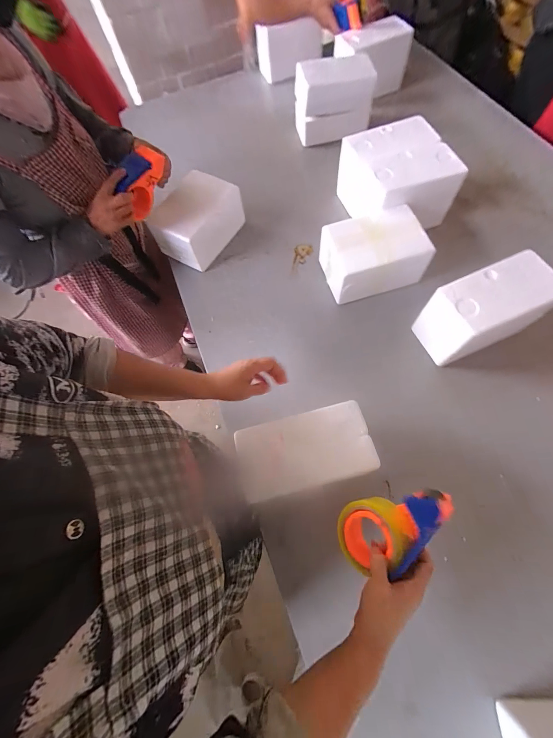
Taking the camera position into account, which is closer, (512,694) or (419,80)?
(512,694)

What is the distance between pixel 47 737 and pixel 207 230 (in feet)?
2.805

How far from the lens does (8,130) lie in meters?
0.561

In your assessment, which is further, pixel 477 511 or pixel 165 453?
pixel 477 511

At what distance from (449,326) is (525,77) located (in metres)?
1.456

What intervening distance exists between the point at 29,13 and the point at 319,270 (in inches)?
65.40

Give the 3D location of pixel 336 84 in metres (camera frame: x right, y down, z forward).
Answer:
(0.183, -0.861, 0.888)

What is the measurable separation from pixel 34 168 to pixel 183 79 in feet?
5.511

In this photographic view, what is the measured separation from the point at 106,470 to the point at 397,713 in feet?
2.061

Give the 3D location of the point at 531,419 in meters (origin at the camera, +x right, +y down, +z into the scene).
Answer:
(0.586, 0.117, 0.662)

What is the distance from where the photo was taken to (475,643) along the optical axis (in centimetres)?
47.4

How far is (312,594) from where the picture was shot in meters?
0.541

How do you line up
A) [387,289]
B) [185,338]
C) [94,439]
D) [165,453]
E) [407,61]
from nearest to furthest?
[94,439] → [165,453] → [387,289] → [407,61] → [185,338]

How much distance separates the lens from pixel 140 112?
1266 mm

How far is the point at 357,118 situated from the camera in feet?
3.213

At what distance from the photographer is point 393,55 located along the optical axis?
1027 millimetres

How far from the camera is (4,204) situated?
601 millimetres

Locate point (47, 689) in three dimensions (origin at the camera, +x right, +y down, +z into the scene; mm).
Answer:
(-125, 175, 155)

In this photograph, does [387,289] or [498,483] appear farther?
[387,289]

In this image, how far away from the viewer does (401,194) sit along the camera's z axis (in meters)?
0.684

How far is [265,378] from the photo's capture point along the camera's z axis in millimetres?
554

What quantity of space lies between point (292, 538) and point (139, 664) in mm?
420

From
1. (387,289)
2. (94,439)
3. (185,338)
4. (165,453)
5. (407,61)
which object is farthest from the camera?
(185,338)
